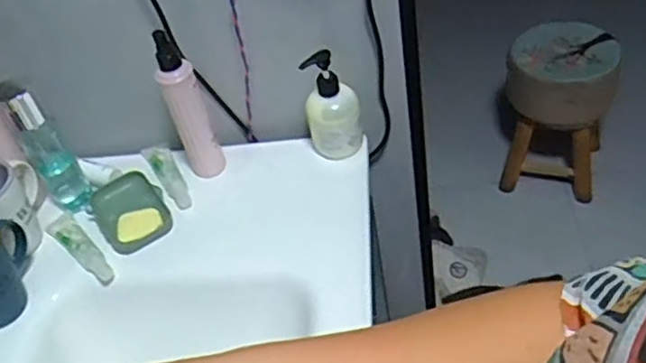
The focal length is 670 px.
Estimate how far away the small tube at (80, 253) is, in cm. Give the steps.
Endpoints: (55, 220), (114, 279)
Real size ≈ 10.3 cm
Apparent size = sqrt((114 - 55)^2 + (279 - 220)^2) = 83 px
Depth = focal length * real size / apparent size = 670 * 10.3 / 83 = 83.1 cm
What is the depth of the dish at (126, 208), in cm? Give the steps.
Endpoints: (113, 180), (149, 244)
Real size ≈ 9.2 cm
Apparent size = sqrt((149 - 113)^2 + (244 - 180)^2) = 73 px
Depth = focal length * real size / apparent size = 670 * 9.2 / 73 = 84.4 cm
